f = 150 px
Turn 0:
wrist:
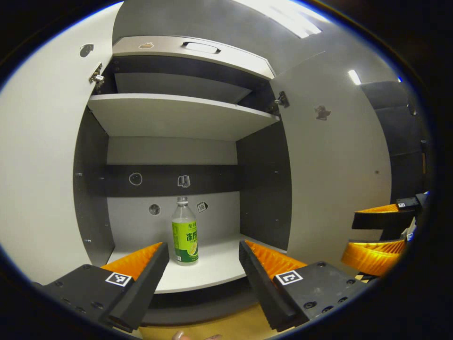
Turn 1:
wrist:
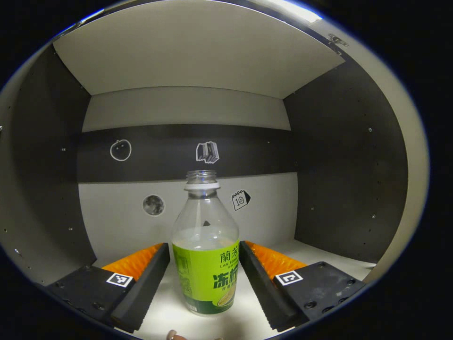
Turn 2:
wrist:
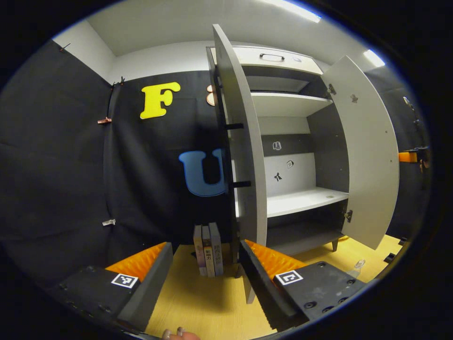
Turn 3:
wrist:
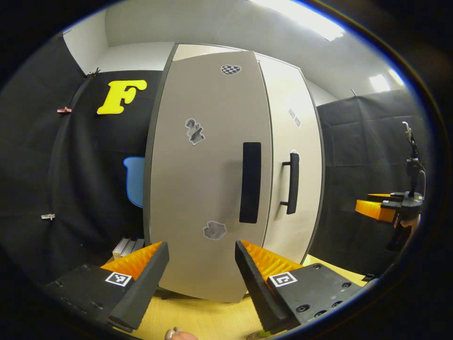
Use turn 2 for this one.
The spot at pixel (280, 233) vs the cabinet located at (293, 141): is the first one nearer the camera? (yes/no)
Yes.

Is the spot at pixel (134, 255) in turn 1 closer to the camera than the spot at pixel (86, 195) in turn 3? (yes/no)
Yes.

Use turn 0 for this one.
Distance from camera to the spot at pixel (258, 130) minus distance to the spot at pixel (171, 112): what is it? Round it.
0.18 metres.

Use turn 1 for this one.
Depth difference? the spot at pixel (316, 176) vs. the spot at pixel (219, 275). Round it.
0.21 metres.

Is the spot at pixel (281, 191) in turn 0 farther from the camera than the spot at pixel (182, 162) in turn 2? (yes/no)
No.

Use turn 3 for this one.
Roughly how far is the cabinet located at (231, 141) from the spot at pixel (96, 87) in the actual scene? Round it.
1.07 metres.

